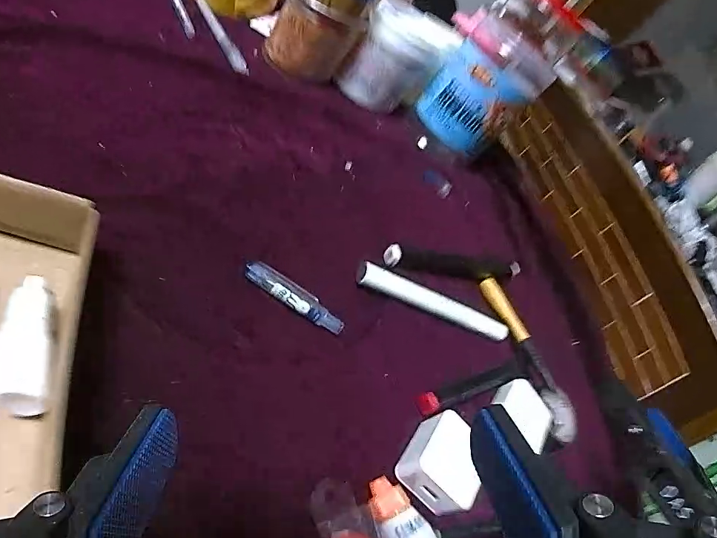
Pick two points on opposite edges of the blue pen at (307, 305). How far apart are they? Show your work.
Real size ≈ 6.9 cm
Endpoints: (246, 264), (343, 330)
Size in the image = √((343 − 246)² + (330 − 264)²) = 117 px
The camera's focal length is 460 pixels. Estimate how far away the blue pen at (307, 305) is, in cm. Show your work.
Distance from the camera = focal length × real size ÷ size in the image = 460 × 6.9 ÷ 117 = 27.1 cm
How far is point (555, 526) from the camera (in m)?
0.066
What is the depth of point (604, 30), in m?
1.078
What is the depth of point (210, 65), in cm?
35.2
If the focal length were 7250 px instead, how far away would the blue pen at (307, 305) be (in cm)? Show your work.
Distance from the camera = focal length × real size ÷ size in the image = 7250 × 6.9 ÷ 117 = 427.6 cm
